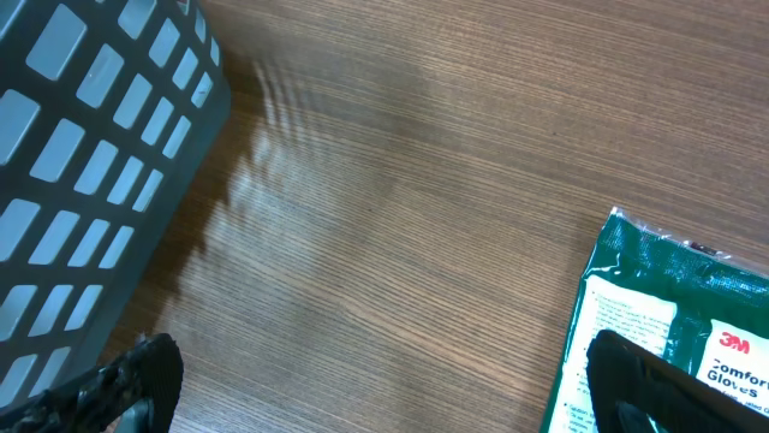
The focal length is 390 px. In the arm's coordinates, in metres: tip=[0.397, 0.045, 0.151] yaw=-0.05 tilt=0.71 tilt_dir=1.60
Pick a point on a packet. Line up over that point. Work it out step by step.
Packet: at (668, 292)
Going straight down, the gripper lands at: (400, 332)
Offset right in the image: about 0.163 m
Offset up in the image: about 0.024 m
Image right, in the arm's axes = (cos(yaw), sin(yaw)) = (cos(-0.05), sin(-0.05)) = (0.999, -0.050)
Image up, in the arm's axes = (-sin(yaw), cos(yaw)) = (0.050, 0.999)
Move = offset right * image right + offset up * image up = 0.163 * (0.999, -0.050) + 0.024 * (0.050, 0.999) = (0.164, 0.016) m
Target = tip + move = (0.397, 0.045) + (0.164, 0.016) = (0.561, 0.061) m
Length of the move = sqrt(0.164^2 + 0.016^2) = 0.165 m
Lined up to begin with (within 0.02 m)? 0.165 >= 0.02, so no
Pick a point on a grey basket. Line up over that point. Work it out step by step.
Grey basket: at (115, 90)
Going straight down, the gripper lands at: (400, 332)
Offset right in the image: about -0.131 m
Offset up in the image: about 0.110 m
Image right, in the arm's axes = (cos(yaw), sin(yaw)) = (cos(-0.05), sin(-0.05)) = (0.999, -0.050)
Image up, in the arm's axes = (-sin(yaw), cos(yaw)) = (0.050, 0.999)
Move = offset right * image right + offset up * image up = -0.131 * (0.999, -0.050) + 0.110 * (0.050, 0.999) = (-0.125, 0.116) m
Target = tip + move = (0.397, 0.045) + (-0.125, 0.116) = (0.272, 0.161) m
Length of the move = sqrt((-0.125)^2 + 0.116^2) = 0.171 m
Lined up to begin with (within 0.02 m)? 0.171 >= 0.02, so no
